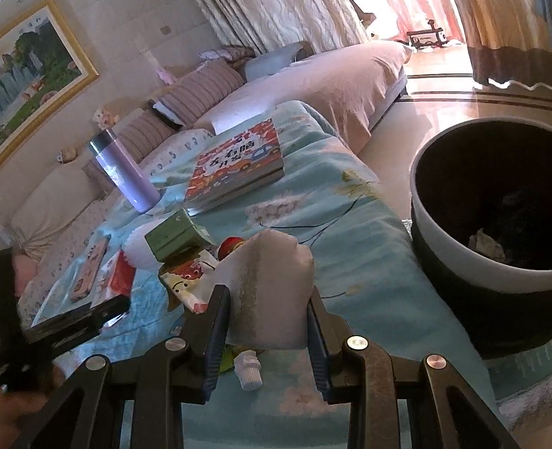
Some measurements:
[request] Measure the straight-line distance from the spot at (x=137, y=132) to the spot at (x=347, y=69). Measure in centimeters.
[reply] 142.6 centimeters
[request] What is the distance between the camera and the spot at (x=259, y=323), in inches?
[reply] 4.0 inches
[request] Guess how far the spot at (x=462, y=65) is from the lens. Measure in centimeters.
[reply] 134.0 centimeters
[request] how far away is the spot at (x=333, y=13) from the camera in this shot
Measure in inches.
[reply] 54.0 inches
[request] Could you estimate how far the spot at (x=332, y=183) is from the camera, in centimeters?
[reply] 26.6 centimeters
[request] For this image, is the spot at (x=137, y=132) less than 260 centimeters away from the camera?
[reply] yep
